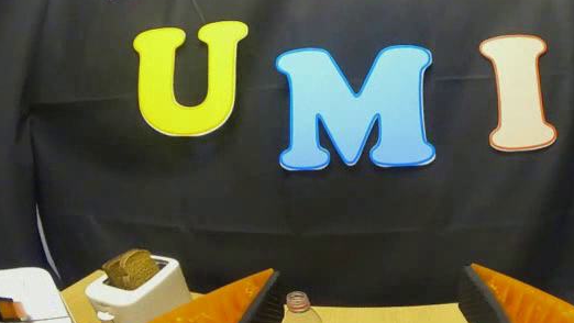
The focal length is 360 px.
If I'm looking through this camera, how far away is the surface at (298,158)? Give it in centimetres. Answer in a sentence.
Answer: Along the camera's viewing axis, the surface at (298,158) is 82.4 centimetres out.
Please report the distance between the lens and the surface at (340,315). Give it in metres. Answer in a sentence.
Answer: The surface at (340,315) is at a depth of 0.704 metres.
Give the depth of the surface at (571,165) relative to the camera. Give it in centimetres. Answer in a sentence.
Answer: From the viewpoint of this photo, the surface at (571,165) is 64.2 centimetres away.
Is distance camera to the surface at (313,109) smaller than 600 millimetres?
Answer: no
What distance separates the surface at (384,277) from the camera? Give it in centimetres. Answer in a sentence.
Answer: The distance between the lens and the surface at (384,277) is 79.9 centimetres.
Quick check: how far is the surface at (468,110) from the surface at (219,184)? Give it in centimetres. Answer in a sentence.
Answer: A string stretched from the surface at (468,110) to the surface at (219,184) would measure 63.7 centimetres.
